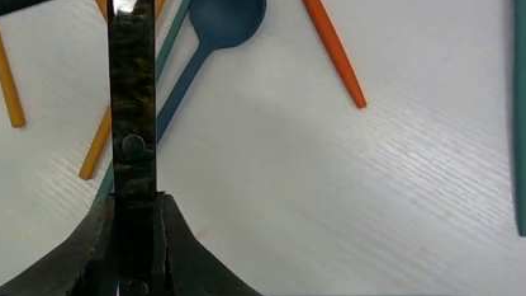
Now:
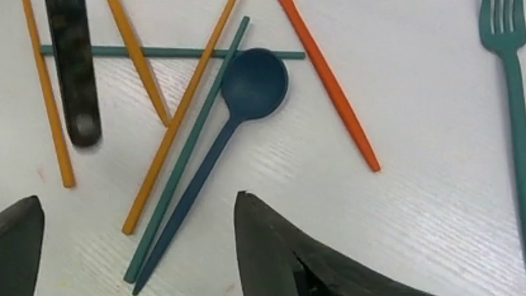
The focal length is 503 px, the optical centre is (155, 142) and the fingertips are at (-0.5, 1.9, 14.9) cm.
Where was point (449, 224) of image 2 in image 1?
[437, 165]
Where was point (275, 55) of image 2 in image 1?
out of view
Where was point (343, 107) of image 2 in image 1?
[328, 34]
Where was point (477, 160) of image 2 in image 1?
[473, 95]
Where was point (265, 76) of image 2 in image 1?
out of view
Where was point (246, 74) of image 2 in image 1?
out of view
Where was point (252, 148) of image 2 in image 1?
[224, 81]
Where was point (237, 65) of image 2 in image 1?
out of view
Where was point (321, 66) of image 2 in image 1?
out of view
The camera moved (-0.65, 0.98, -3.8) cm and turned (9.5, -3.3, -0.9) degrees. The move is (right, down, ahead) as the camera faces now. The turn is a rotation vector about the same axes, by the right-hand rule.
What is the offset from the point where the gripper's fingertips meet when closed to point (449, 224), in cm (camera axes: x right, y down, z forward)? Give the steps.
In image 1: (437, 165)
Lens distortion: small
Corrected for the turn = (437, 165) rotated by (-9.5, 3.3, 0.9) degrees = (482, 257)
Parallax in x = 482 − 449 = 33 px
Pixels from centre = 482 − 155 = 327 px
Depth = (focal length × move right − pixels from centre × move ahead) ÷ parallax = (503 × (-0.65) − 327 × (-3.8)) ÷ 33 = (-326.95 − (-1242.6)) ÷ 33 = 915.65 ÷ 33 = 27.7 cm
Right of the camera ≈ 16.4 cm
Down from the camera ≈ 4.5 cm
From the fingertips = (right, down, depth) − fingertips = (16.4, 4.5, 27.7) − (-0.5, 1.9, 14.9) = (16.9, 2.6, 12.8) cm
Between the fingers? no
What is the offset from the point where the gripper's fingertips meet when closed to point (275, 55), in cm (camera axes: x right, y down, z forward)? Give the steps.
In image 1: out of view, so can't triangulate
Depth ≈ 30.8 cm
Right of the camera = (x − centre x) × depth ÷ focal length = (275 − 155) × 30.8 ÷ 503 = 7.3 cm
Down from the camera = (y − centre y) × depth ÷ focal length = (55 − 142) × 30.8 ÷ 503 = -5.3 cm
From the fingertips = (right, down, depth) − fingertips = (7.3, -5.3, 30.8) − (-0.5, 1.9, 14.9) = (7.8, -7.2, 15.9) cm
Between the fingers? no
